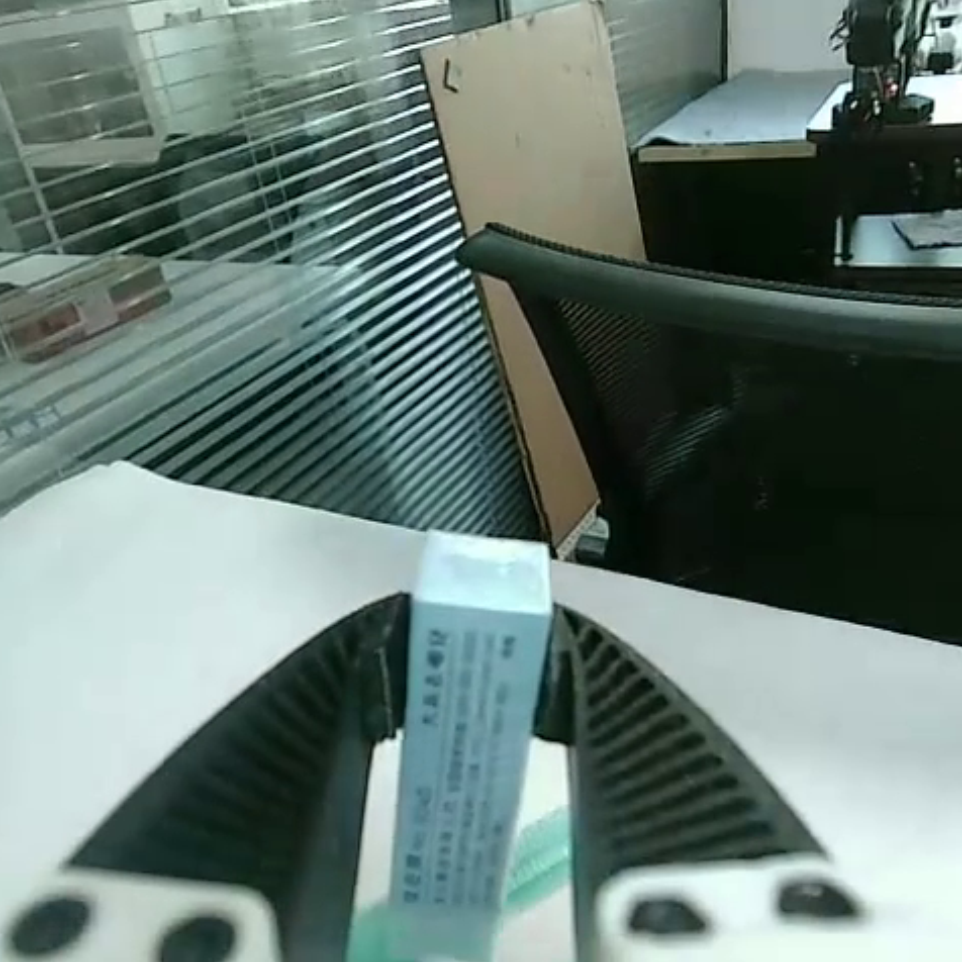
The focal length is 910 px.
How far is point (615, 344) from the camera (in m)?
0.50
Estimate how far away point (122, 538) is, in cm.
63.1
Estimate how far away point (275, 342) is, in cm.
95.9
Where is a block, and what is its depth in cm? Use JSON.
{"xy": [471, 754], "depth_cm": 13.5}
